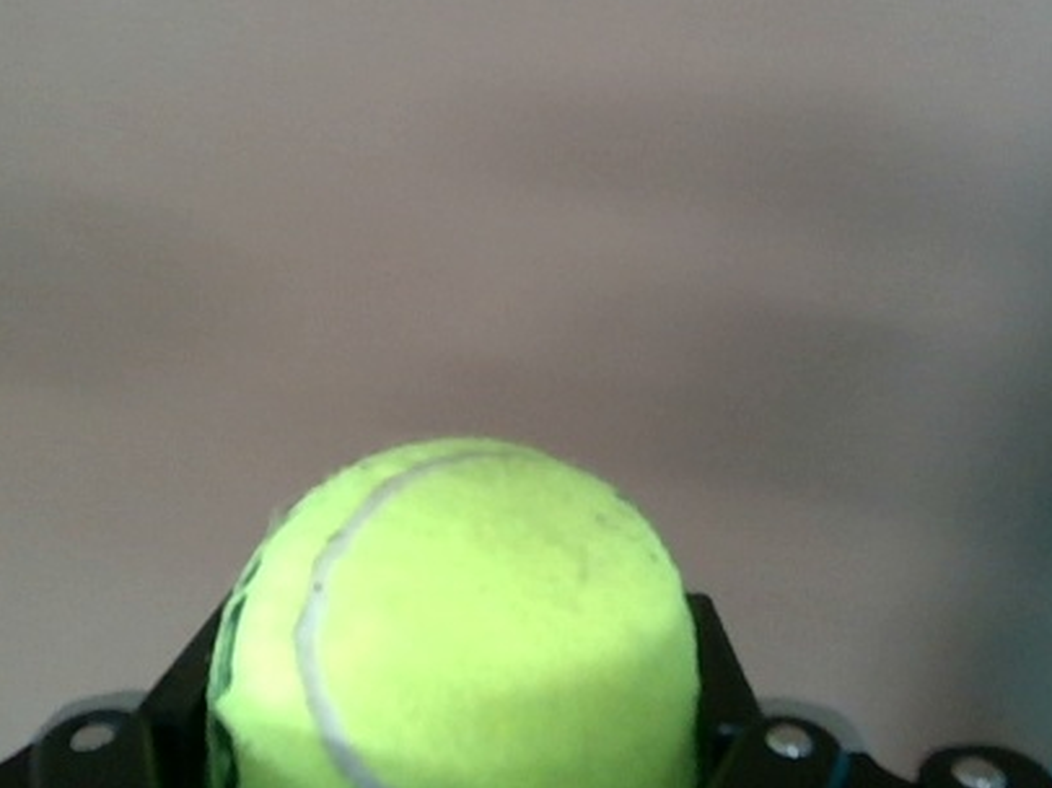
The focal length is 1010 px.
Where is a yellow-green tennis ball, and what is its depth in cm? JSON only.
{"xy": [452, 677], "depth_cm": 12.2}
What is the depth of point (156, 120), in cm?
31.2
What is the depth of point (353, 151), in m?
0.32
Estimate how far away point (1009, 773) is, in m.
0.10
